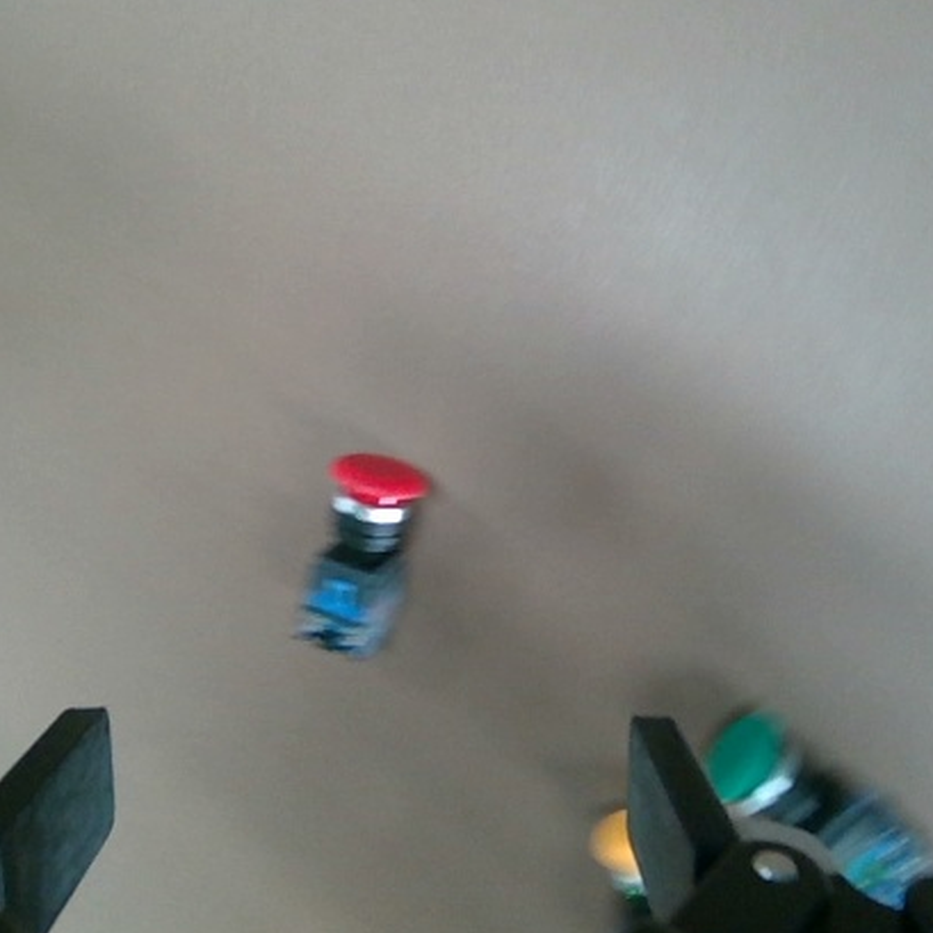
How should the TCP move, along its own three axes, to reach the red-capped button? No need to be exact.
1cm left, 1cm up, 19cm forward.
